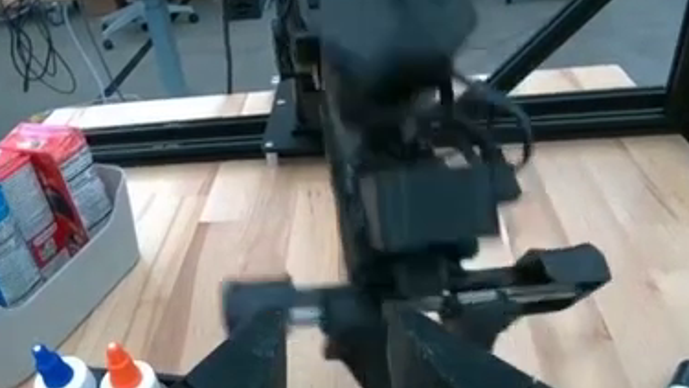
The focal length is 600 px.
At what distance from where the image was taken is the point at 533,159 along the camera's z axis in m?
0.619

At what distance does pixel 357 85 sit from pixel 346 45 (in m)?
0.018

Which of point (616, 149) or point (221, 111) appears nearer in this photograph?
point (616, 149)

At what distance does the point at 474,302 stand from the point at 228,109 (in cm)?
56.6

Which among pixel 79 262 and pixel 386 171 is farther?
pixel 79 262

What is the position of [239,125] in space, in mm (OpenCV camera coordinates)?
(-124, -79, 697)

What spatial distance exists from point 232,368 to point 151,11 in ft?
7.971

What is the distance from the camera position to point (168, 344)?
43.2 centimetres

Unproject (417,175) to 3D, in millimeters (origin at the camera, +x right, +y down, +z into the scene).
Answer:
(27, -7, 231)

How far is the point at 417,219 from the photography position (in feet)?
0.751

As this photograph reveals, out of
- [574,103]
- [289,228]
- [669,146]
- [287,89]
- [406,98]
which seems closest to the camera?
[406,98]

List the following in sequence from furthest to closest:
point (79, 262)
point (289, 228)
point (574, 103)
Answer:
1. point (574, 103)
2. point (289, 228)
3. point (79, 262)

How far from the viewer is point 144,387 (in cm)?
27.3

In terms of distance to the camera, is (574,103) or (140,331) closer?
(140,331)

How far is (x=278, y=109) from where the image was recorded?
705mm

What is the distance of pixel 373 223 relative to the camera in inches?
9.45

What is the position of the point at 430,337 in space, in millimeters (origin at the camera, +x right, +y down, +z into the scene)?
(13, 22, 90)

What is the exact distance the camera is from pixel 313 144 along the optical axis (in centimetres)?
64.0

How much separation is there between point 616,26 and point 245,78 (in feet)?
6.429

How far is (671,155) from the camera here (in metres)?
0.607

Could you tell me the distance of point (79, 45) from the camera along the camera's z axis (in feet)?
10.761

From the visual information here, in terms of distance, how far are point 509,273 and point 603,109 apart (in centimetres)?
43.7

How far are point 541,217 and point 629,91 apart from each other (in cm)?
24.3
